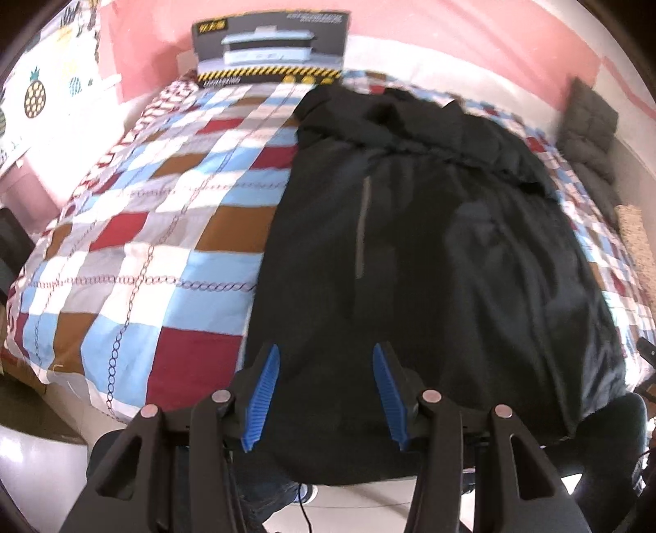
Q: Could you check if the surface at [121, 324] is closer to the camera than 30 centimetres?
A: Yes
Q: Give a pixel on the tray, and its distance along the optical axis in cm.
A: No tray in this image
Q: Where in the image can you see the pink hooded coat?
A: No pink hooded coat visible
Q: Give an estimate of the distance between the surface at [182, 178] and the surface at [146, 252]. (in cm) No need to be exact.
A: 14
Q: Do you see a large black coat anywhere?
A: Yes
